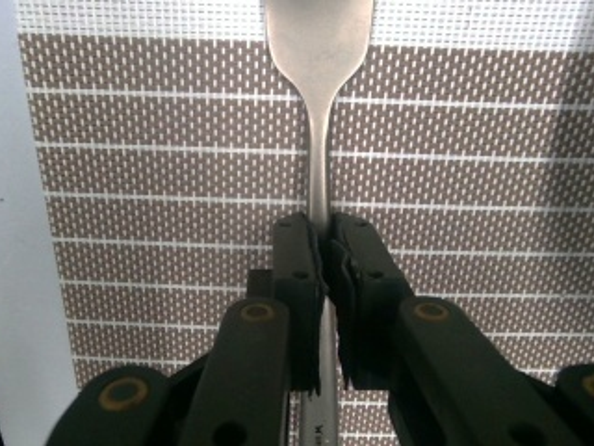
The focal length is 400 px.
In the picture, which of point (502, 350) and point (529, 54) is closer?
point (529, 54)

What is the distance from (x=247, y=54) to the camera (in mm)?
92

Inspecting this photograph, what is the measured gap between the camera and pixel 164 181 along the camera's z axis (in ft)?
0.34

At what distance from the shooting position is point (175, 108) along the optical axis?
9.6 cm

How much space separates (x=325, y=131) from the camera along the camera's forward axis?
0.317ft

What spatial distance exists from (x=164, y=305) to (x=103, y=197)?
35 millimetres

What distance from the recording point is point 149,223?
106 mm

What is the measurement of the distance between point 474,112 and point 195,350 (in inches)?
3.97

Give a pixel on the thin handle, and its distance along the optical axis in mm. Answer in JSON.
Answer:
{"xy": [318, 147], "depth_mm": 98}

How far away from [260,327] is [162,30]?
0.07 meters

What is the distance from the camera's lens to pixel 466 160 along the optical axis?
0.334 ft

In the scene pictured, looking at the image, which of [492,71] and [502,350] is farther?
[502,350]

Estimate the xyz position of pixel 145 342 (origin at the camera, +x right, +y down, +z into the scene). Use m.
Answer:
(-0.046, 0.036, 0.120)

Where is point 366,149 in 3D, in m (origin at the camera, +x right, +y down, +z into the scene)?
(0.017, -0.018, 0.100)

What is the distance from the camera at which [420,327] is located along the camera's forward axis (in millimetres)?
66

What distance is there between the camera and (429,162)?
10.2 cm

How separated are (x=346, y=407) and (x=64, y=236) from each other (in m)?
0.10

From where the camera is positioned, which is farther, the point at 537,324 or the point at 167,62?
the point at 537,324
